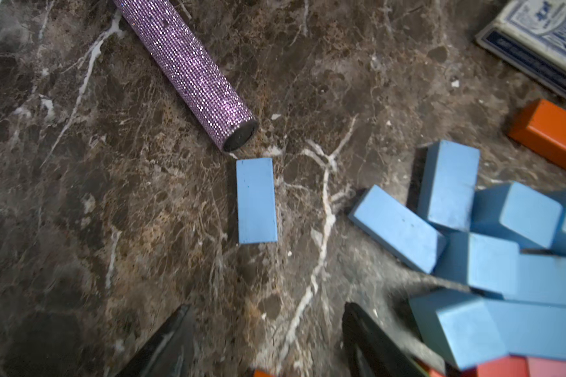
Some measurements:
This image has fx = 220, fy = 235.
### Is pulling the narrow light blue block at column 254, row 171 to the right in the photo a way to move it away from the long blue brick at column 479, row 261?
no

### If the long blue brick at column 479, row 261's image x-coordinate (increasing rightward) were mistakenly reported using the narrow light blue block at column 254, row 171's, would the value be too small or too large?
too small

